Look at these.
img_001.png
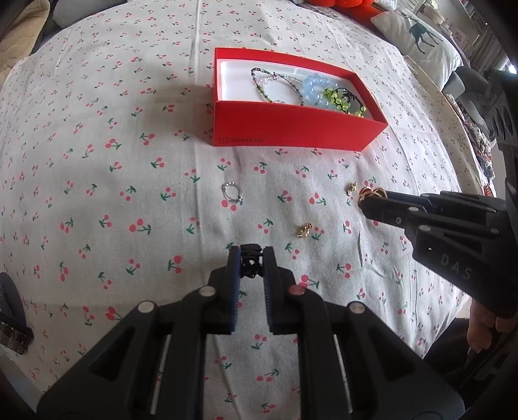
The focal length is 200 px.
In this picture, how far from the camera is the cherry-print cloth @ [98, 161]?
approximately 0.141 m

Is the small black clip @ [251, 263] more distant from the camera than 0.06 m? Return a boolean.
true

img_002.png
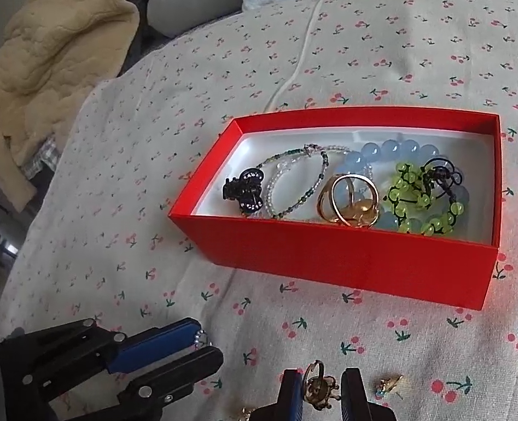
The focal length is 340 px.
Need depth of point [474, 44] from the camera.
approximately 0.269 m

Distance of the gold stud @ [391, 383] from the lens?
approximately 0.131 m

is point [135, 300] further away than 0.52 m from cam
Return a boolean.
false

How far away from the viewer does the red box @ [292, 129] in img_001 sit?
approximately 0.166 m

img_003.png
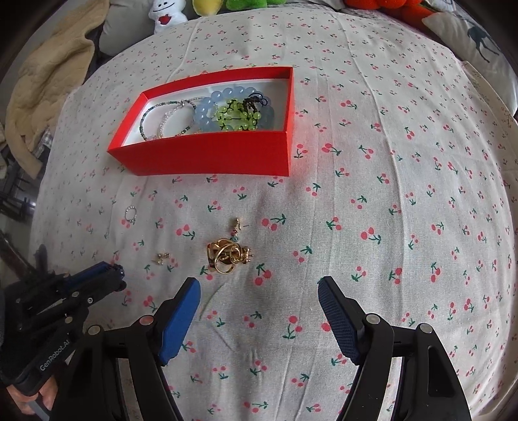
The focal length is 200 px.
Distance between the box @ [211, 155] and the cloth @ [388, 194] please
approximately 0.154 m

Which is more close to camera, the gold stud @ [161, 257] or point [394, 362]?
point [394, 362]

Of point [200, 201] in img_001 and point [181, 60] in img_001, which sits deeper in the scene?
point [181, 60] in img_001

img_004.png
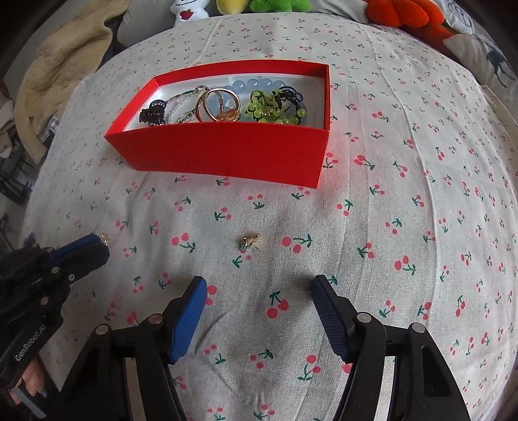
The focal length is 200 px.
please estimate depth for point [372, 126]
approximately 0.151 m

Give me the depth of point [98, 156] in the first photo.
approximately 0.142 m

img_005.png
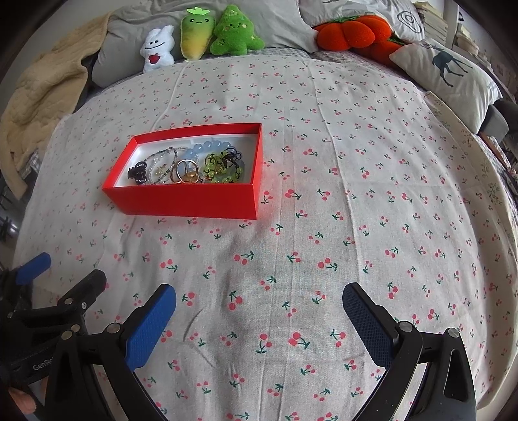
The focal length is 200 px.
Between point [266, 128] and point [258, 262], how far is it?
approximately 0.192 m

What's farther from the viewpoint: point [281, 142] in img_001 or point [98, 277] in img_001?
point [281, 142] in img_001

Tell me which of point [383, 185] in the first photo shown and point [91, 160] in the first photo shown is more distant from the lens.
point [383, 185] in the first photo shown

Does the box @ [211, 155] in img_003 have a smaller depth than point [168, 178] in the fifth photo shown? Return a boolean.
true

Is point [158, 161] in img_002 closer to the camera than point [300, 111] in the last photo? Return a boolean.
false

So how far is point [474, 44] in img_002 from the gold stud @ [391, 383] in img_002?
approximately 0.333 m

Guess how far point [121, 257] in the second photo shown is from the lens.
approximately 0.280 m

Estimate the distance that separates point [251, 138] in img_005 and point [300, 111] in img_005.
approximately 0.156 m

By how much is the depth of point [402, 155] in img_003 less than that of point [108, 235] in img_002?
0.162 m

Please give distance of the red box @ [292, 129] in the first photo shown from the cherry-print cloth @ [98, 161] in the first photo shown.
approximately 0.180 m

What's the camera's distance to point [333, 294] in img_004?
approximately 0.088 m

